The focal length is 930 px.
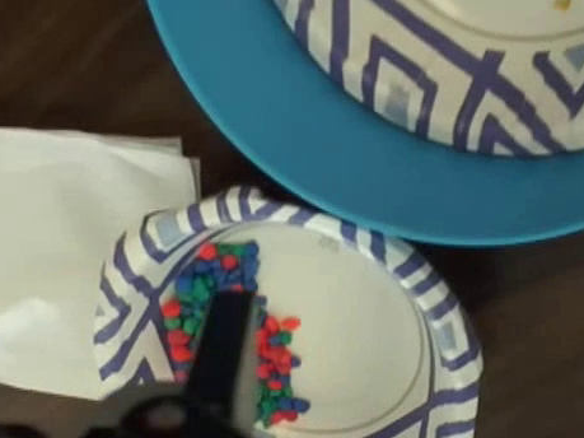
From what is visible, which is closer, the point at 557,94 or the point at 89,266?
the point at 557,94

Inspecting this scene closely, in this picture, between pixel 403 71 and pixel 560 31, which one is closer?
pixel 560 31

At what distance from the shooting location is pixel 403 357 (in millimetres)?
368

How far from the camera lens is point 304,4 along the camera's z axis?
10.99 inches

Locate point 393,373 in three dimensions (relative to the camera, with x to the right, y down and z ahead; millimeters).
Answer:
(41, 62, 374)

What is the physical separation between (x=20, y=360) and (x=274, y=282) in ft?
0.405

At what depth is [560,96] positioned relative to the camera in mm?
260

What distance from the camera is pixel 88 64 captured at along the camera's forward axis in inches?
13.76

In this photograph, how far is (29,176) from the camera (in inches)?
14.75

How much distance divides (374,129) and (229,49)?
50 millimetres

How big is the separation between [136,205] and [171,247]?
35 millimetres

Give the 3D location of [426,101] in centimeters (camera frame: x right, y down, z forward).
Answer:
(4.0, -3.5, 27.6)

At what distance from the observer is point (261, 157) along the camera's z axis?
0.875 ft

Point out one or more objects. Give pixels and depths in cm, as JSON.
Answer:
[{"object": "blue bowl", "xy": [499, 199], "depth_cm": 26.4}]

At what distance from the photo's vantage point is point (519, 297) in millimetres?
345

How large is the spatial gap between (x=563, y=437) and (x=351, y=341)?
0.093 m

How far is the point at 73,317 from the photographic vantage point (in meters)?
0.394
